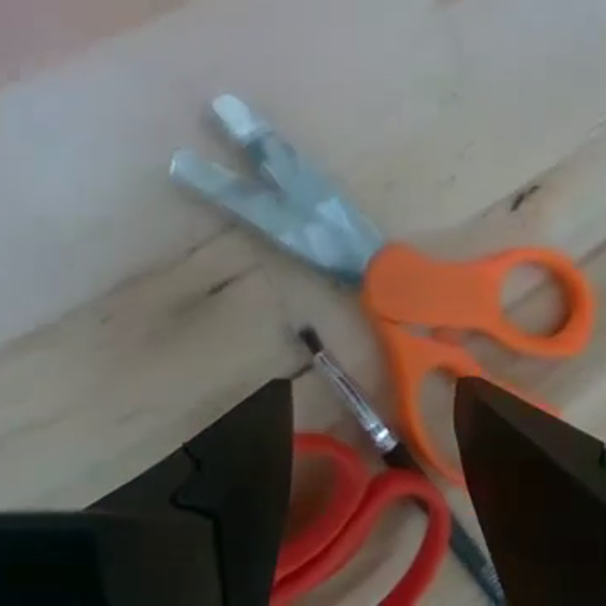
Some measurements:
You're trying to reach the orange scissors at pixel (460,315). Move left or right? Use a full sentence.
The side of the gripper that the orange scissors at pixel (460,315) is on is the right.
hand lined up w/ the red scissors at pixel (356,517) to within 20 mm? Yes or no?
no
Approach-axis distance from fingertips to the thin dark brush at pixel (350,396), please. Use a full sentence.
The forward distance from the fingertips along the gripper's axis to the thin dark brush at pixel (350,396) is 1.8 cm.
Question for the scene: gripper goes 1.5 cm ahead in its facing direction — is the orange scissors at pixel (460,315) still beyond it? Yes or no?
yes
